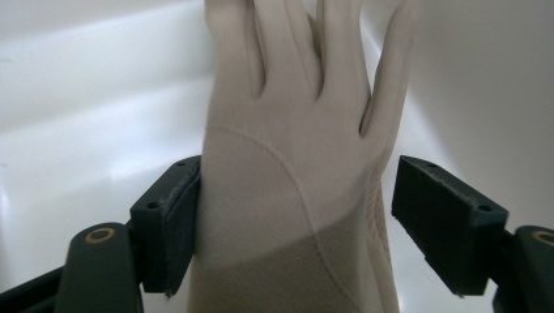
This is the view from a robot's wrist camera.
Question: Is it the beige glove at 294,181 or the spot at 421,148 that's farther from the camera?
Answer: the spot at 421,148

Question: If I'm looking through this camera, how far away is the spot at 235,257, in inches?
Answer: 3.2 inches

Question: Find the depth of the spot at 312,189. In inches, please.
Answer: 3.4 inches

Question: What's the camera depth reading for the spot at 247,191, in inches?
Answer: 3.4 inches

